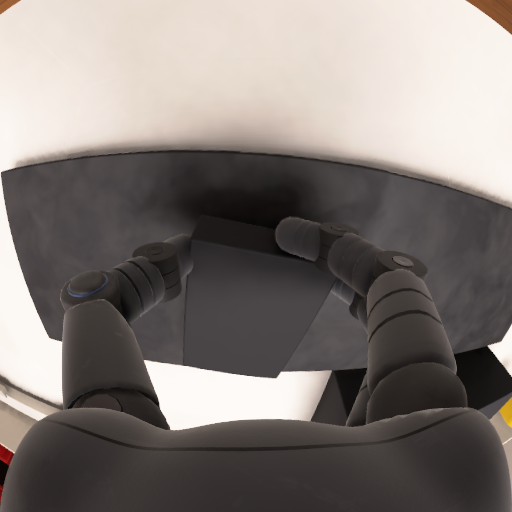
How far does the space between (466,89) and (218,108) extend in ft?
0.807

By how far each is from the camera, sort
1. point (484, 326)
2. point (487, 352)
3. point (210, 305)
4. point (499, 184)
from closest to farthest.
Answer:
point (210, 305)
point (499, 184)
point (484, 326)
point (487, 352)

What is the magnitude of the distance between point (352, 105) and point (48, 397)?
74.1 centimetres

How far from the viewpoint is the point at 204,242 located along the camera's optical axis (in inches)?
5.25

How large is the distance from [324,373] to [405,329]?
286 mm

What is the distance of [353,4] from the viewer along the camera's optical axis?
0.409ft

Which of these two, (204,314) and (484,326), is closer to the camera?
(204,314)

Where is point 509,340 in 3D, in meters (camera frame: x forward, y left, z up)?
(0.320, -0.542, -0.181)

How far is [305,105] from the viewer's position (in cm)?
16.9

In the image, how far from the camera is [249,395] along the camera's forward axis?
1.047 feet

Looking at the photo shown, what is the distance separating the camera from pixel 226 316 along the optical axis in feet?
0.548

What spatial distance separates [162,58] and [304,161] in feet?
0.470

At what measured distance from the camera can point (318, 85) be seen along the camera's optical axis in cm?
16.2

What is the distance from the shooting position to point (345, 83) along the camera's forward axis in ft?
0.525

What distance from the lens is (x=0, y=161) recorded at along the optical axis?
16.8 cm

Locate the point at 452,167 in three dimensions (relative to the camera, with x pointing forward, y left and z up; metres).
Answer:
(0.186, -0.195, 0.088)

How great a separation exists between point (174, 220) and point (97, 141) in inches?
4.21

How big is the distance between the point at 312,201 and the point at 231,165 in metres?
0.064

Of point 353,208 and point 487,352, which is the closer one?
point 353,208

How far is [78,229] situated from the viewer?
0.184 metres

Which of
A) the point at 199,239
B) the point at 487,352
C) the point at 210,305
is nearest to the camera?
the point at 199,239

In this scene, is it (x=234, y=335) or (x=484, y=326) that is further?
(x=484, y=326)

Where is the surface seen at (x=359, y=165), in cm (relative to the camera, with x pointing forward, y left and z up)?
(17.5, -8.0, 7.0)
